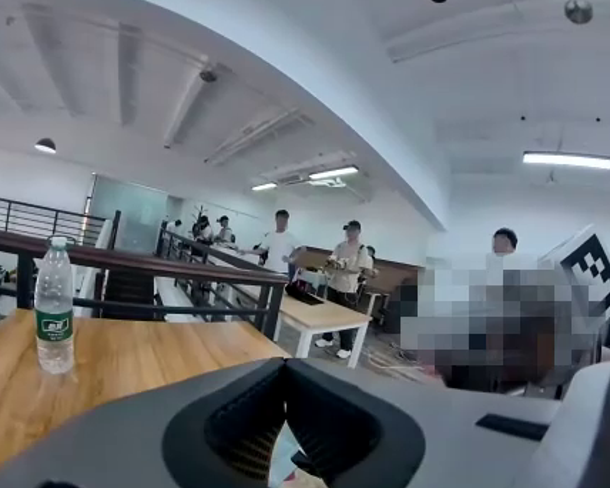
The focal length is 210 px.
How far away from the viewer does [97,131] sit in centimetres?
344.7

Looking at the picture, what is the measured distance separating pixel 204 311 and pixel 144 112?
506.4cm

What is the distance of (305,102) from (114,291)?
15.851ft

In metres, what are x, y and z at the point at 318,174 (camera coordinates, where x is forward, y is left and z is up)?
(4.467, -0.299, 1.461)

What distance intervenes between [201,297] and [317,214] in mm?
4192

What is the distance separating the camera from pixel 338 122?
1.46 m

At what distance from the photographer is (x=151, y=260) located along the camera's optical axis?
77.4 centimetres

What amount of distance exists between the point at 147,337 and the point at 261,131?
415.3 centimetres

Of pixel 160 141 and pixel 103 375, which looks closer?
pixel 103 375

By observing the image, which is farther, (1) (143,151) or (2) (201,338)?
(1) (143,151)

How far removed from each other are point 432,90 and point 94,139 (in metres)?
6.63

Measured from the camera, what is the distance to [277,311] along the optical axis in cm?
124.7

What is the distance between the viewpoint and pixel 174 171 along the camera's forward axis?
5002 mm

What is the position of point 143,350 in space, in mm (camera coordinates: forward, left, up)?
(503, 486, -323)

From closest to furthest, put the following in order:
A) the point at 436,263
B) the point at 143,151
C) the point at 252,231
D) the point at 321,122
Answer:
the point at 321,122 → the point at 436,263 → the point at 143,151 → the point at 252,231

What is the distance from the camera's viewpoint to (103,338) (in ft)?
1.52

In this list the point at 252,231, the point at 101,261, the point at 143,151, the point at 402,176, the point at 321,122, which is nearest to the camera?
the point at 101,261

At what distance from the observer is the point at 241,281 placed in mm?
1089

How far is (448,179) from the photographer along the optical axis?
11.862 ft

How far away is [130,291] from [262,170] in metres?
4.61

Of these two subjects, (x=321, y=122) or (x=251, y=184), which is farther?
(x=251, y=184)

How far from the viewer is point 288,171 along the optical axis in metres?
5.36

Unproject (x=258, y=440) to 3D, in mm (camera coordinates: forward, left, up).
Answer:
(71, 18, -84)
